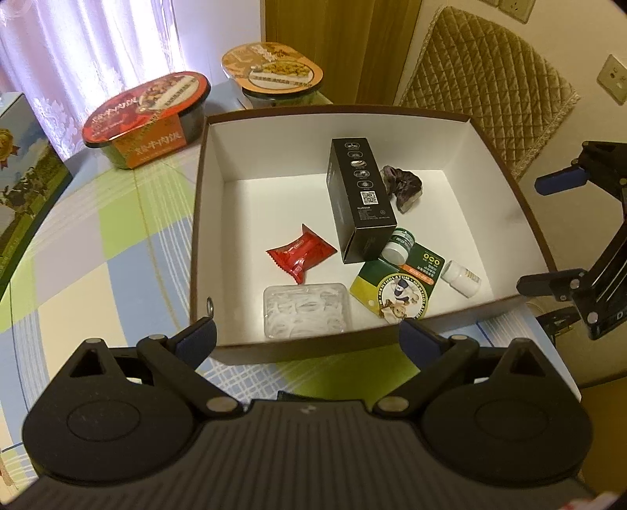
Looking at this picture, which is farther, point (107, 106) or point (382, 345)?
point (107, 106)

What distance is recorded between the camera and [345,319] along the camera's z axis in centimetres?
28.3

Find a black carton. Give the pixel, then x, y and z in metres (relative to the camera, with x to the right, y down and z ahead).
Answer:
(359, 204), at (0.049, -0.043, 0.277)

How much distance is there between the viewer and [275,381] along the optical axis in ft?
0.897

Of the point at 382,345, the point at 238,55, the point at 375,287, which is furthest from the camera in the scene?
the point at 238,55

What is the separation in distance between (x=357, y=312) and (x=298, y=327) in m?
0.071

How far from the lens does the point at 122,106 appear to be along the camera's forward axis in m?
0.331

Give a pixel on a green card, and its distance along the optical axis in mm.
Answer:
[400, 283], 324 mm

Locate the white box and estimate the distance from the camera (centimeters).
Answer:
(412, 130), 33.5 centimeters

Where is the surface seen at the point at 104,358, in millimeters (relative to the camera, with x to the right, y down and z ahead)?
(-64, 34, 70)

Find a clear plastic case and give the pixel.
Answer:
(306,312)

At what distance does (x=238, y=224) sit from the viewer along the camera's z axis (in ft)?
1.148

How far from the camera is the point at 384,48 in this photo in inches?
26.05

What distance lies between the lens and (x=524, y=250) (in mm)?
262

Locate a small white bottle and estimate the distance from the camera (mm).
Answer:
(463, 277), 305 mm

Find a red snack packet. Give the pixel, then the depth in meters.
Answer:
[300, 253], 0.309 meters

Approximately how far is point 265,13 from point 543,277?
1.925 ft

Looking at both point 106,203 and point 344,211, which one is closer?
point 344,211

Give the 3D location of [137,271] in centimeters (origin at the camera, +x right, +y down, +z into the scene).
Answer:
(-20.9, 2.7, 31.5)

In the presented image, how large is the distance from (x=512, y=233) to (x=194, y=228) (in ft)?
1.095

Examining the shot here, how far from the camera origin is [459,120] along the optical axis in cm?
32.1

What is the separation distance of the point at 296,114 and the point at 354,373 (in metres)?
0.283

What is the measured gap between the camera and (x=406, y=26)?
62.0 cm
